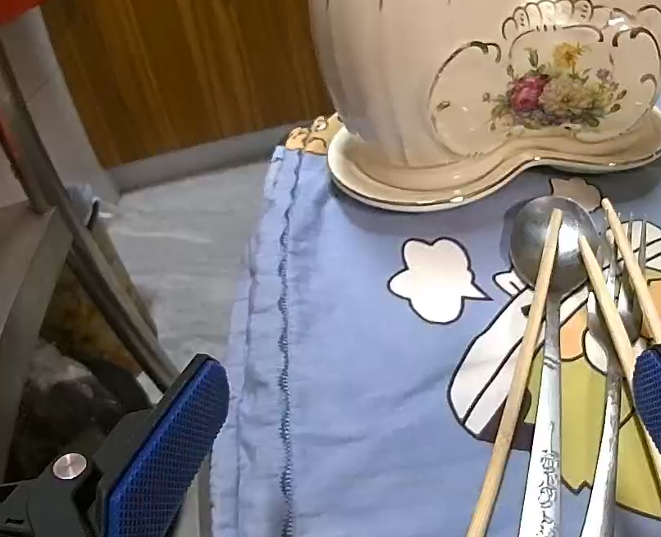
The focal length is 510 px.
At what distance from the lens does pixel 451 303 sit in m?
0.202

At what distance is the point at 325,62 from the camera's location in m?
0.197

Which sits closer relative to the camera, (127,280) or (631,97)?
(631,97)

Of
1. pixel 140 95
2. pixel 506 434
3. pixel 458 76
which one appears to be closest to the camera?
pixel 506 434

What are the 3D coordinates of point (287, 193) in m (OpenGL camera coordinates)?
(-0.023, 0.038, -0.260)

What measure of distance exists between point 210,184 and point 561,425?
117.2 cm

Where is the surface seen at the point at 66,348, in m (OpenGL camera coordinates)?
(-0.389, -0.121, -0.659)

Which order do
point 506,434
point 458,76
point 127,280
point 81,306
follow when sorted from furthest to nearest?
1. point 127,280
2. point 81,306
3. point 458,76
4. point 506,434

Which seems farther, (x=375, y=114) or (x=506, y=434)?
(x=375, y=114)

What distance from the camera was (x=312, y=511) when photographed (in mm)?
151

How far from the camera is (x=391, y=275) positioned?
0.718 ft

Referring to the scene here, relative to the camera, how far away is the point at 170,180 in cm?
126.5

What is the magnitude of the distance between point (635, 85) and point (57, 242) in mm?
445

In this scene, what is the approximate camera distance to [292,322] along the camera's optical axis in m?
0.206

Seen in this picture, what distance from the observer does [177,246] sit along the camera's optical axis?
43.14 inches

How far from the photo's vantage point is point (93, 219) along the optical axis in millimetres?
719

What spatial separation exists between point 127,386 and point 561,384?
1.984ft

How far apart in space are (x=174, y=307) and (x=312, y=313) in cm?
82.2

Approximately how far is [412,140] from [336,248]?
0.206 ft

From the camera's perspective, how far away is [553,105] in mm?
197

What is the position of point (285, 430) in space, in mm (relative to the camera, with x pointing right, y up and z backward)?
(-17, -57, -173)

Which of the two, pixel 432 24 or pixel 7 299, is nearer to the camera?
pixel 432 24

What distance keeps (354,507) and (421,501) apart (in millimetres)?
21
